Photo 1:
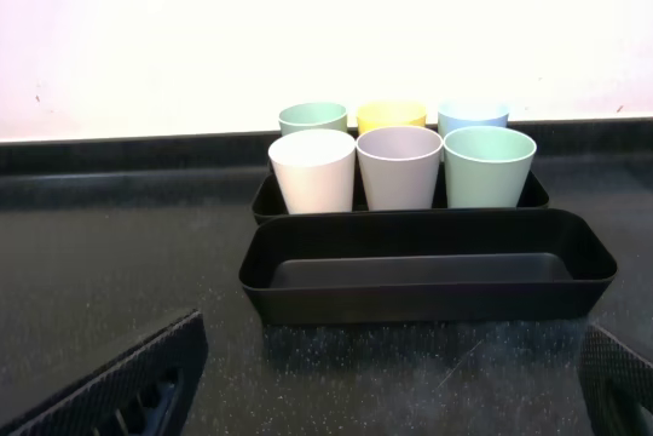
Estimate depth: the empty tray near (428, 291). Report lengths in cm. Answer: Maybe 27.6 cm.
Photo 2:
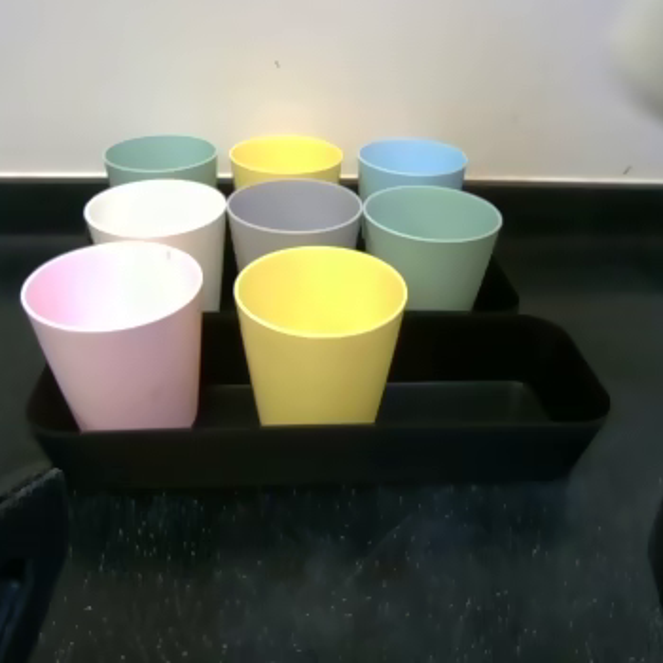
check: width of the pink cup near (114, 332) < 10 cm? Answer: yes
